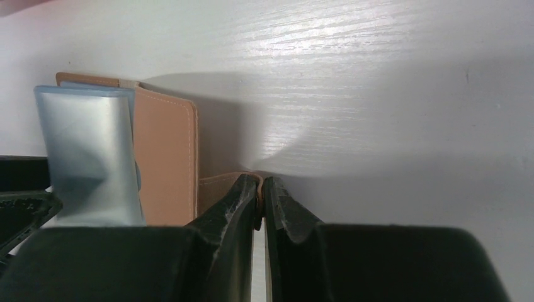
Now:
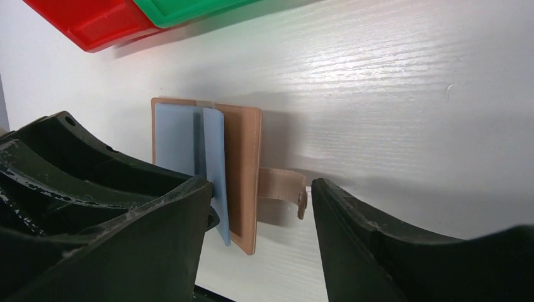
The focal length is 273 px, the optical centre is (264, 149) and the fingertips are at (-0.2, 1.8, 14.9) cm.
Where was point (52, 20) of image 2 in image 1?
out of view
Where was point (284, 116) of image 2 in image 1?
[238, 103]
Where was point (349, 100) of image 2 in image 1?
[327, 82]
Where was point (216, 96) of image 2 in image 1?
[145, 73]
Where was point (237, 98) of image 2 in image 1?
[174, 76]
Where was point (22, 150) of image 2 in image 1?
out of view
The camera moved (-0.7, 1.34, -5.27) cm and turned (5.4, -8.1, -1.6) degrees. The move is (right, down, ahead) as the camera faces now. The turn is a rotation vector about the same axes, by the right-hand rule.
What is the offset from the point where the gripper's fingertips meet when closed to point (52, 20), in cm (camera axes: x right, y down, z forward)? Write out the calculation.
Same point in image 1: out of view, so can't triangulate
Depth by eye ≈ 25.3 cm
Right of the camera ≈ -20.0 cm
Down from the camera ≈ -12.2 cm
Offset = (right, down, depth) − fingertips = (-20.0, -12.2, 25.3) − (-0.2, 1.8, 14.9) = (-19.8, -14.0, 10.4) cm
Between the fingers? no
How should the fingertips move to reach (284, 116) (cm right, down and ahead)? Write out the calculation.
Same point in image 1: (238, 103)
Lens distortion: small
With the camera's turn undone = (238, 103) rotated by (-5.4, 8.1, 1.6) degrees = (278, 129)
Disparity in y = 129 − 116 = 13 px
Pixels from centre = 129 − 149 = -20 px
Depth = (focal length × move down − pixels from centre × move ahead) / disparity = (273 × 1.34 − (-20) × (-5.27)) / 13 = (365.82 − 105.4) / 13 = 260.42 / 13 = 20.0 cm
Right of the camera = (x − centre x) × depth / focal length = (284 − 264) × 20.0 / 273 = 1.5 cm
Down from the camera = (y − centre y) × depth / focal length = (116 − 149) × 20.0 / 273 = -2.4 cm
Offset = (right, down, depth) − fingertips = (1.5, -2.4, 20.0) − (-0.2, 1.8, 14.9) = (1.7, -4.2, 5.1) cm
Between the fingers? no
